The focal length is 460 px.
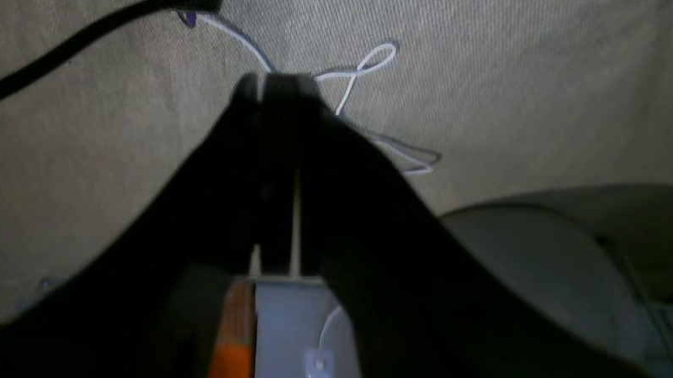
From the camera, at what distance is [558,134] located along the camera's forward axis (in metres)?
0.96

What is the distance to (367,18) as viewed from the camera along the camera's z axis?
70.0 cm

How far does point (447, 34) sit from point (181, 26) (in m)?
0.42

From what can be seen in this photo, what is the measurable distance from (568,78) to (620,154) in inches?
11.43

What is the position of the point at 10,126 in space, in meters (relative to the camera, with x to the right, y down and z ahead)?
(-0.631, -0.120, 0.820)

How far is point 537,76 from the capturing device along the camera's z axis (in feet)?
2.71

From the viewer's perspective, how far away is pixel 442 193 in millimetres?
1091

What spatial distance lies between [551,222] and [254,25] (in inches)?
35.58

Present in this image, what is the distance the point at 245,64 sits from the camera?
2.467 ft

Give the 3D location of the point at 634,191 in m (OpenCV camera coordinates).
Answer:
(0.678, 0.000, 1.141)

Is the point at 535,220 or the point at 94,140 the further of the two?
the point at 535,220

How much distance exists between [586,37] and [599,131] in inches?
10.08

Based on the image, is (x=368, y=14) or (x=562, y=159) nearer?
(x=368, y=14)

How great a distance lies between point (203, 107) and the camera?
81.8cm

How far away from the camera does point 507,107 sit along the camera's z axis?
882mm

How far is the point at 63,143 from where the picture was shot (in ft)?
2.83

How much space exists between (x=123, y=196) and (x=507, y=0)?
0.86m

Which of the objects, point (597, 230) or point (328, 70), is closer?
point (328, 70)

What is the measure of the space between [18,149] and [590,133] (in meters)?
1.15

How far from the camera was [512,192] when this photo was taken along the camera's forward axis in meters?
1.11

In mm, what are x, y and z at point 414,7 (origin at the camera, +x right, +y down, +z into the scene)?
(116, -275, 691)
